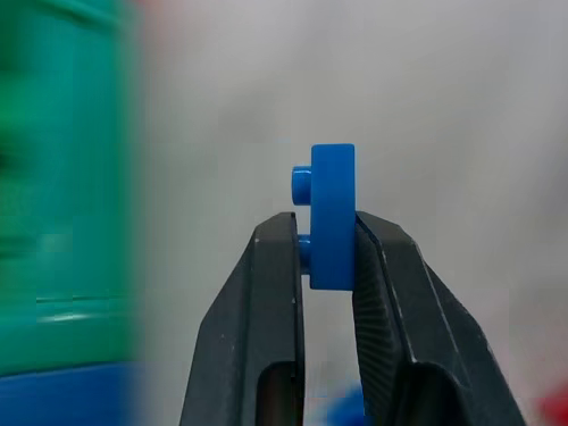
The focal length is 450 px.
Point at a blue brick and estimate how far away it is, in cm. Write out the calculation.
Location: (331, 215)
Edge pixels: (323, 145), (325, 289)
Span in pixels = √((325 - 323)² + (289 - 145)²) = 144 px
True span ≈ 2.9 cm
Depth = focal length × true span / span in pixels = 450 × 2.9 / 144 = 9.1 cm
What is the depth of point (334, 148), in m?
0.090
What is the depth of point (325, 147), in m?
0.090
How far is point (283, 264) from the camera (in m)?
0.073
